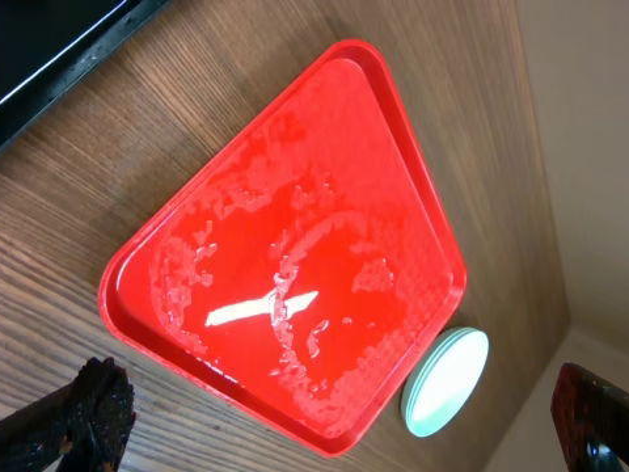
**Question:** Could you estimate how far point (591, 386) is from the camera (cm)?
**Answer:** It's roughly 7.7 cm from the lens.

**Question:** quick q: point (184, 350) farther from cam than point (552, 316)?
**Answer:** No.

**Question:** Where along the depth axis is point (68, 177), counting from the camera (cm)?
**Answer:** 26.1 cm or so.

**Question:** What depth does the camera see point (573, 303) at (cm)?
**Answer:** 92.5 cm.

